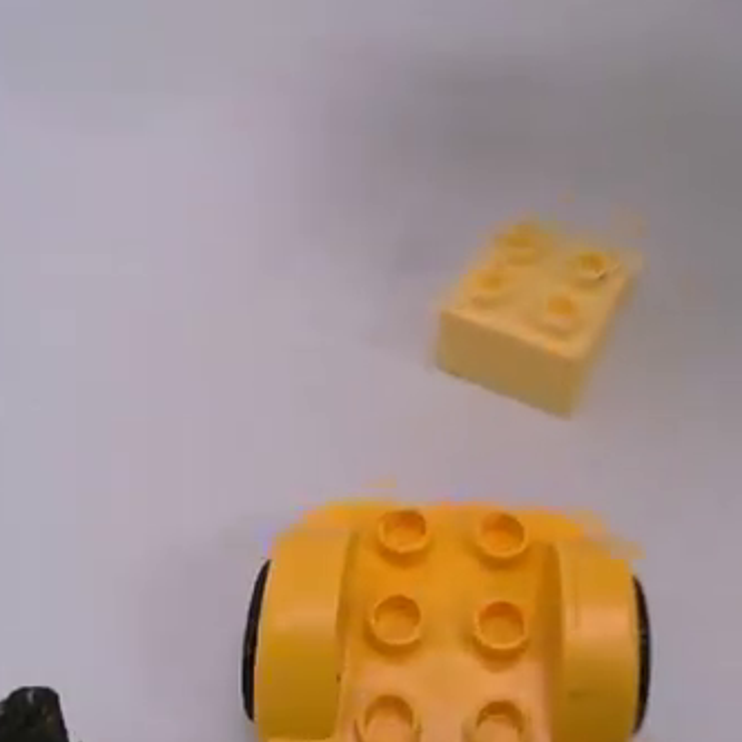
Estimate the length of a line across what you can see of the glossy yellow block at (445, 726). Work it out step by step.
True size: about 5.4 cm
Edge pixels: (259, 726), (633, 726)
Size in the image = 633 - 259 = 374 px
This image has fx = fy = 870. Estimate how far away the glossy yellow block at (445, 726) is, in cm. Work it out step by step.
Depth = focal length * true size / size in the image = 870 * 5.4 / 374 = 12.6 cm
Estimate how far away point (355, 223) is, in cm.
22.8
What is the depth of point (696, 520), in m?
0.179
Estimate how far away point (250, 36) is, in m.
0.283
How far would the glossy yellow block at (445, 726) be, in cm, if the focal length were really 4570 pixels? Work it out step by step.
Depth = focal length * true size / size in the image = 4570 * 5.4 / 374 = 66.0 cm
